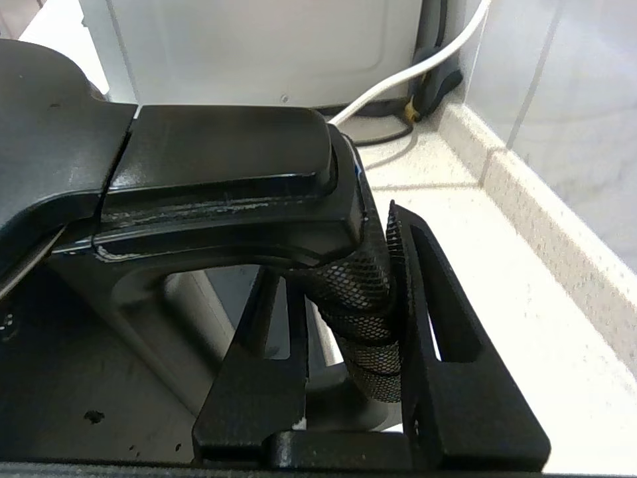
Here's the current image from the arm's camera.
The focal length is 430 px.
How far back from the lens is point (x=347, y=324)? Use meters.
Roughly 0.101 m from the viewpoint.
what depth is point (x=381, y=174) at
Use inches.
That's 18.1 in.
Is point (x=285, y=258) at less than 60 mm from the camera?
no
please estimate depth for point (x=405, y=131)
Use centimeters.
Maybe 51.1 cm.
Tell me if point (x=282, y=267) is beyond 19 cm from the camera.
no
